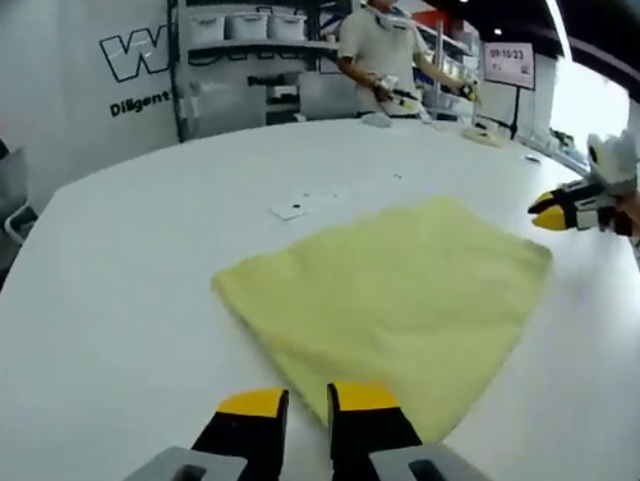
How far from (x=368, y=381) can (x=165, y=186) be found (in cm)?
46.7

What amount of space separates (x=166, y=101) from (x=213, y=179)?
6.827 ft

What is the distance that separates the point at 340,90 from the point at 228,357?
2.295 metres

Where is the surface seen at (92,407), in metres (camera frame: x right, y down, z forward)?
(-0.162, 0.117, 0.114)

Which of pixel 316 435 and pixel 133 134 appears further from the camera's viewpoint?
pixel 133 134

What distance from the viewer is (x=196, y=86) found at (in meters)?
1.672

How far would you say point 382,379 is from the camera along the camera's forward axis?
15.1 centimetres

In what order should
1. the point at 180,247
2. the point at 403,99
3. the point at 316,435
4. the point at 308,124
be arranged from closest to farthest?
the point at 316,435, the point at 180,247, the point at 308,124, the point at 403,99

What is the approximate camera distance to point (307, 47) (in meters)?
1.864

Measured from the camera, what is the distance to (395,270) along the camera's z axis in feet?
0.825

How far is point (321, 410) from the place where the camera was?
0.433ft

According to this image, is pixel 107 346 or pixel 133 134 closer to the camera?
pixel 107 346

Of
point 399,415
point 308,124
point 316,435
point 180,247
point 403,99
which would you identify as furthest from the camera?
point 403,99

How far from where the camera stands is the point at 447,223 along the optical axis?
335 mm

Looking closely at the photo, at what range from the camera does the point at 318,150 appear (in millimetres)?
607

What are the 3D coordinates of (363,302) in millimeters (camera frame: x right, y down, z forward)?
(36, 50, 214)

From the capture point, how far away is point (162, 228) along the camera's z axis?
31.2 cm

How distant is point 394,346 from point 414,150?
24.76 inches

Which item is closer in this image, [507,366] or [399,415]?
[399,415]

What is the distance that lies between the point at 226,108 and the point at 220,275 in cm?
168.3

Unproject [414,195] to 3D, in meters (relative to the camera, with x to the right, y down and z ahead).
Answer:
(0.152, -0.074, 0.414)

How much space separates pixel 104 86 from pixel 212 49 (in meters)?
0.960

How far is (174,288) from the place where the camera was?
0.224 m
